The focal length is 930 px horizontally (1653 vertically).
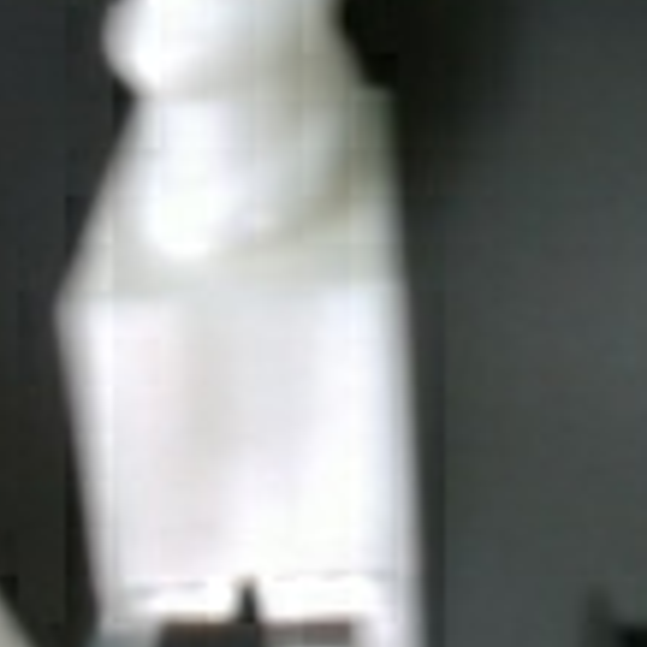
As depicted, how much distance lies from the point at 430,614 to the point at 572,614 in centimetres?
2.0

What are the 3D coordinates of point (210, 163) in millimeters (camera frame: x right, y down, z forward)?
(-10, -8, 87)

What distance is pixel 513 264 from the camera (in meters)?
0.118

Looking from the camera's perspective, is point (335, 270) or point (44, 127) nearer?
point (335, 270)

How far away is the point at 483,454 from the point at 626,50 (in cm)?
3.5

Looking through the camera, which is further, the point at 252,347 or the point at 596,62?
the point at 596,62

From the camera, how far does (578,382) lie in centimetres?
12.2

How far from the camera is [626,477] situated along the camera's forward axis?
4.92 inches

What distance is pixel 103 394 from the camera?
0.089 m

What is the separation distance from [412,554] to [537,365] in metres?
0.023

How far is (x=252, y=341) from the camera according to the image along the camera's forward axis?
0.087 metres

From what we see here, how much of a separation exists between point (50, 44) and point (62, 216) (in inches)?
0.50

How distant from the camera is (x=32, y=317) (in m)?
0.122

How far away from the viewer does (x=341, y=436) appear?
3.49 inches

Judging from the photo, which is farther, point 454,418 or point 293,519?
point 454,418

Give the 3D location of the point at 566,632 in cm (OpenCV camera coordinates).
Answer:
(3.4, 2.4, 13.2)

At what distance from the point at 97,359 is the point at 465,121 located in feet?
0.158

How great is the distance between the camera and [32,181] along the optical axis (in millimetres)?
117

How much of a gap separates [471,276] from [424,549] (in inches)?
0.94

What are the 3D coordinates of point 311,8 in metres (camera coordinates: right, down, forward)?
(-0.001, -0.017, 0.086)

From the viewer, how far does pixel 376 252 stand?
0.284 feet
